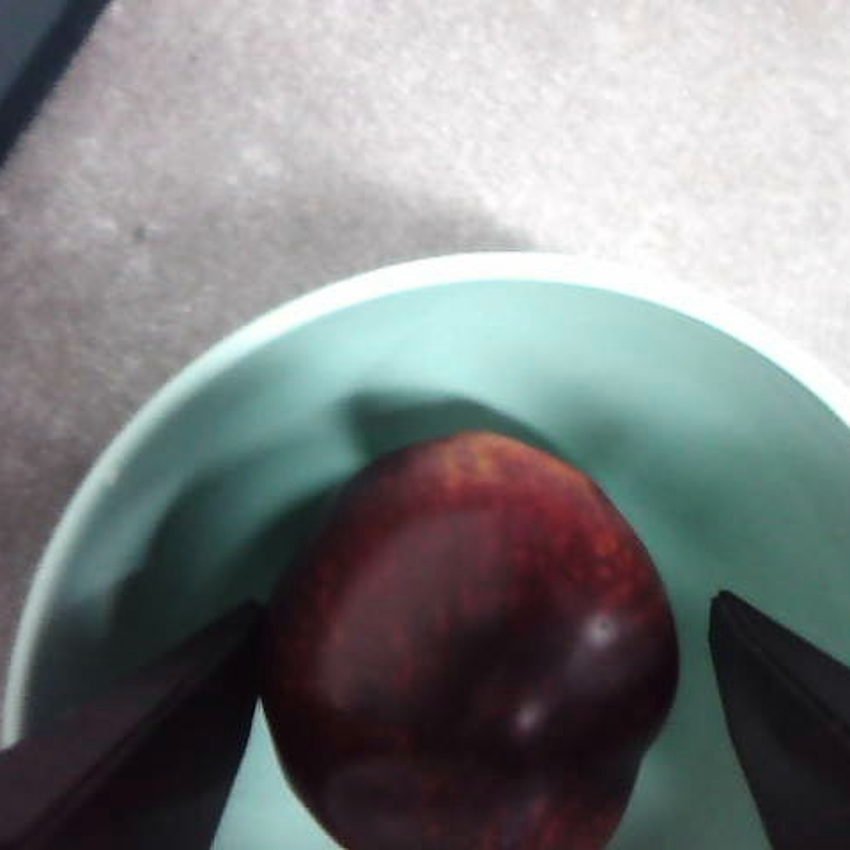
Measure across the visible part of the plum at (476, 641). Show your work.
Real size ≈ 5.5 cm
Edge pixels: (271, 641), (677, 641)
Size in pixels = 677 - 271 = 406 px
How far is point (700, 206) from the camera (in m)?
0.164
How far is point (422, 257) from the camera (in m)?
0.158
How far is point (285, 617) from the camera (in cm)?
11.0
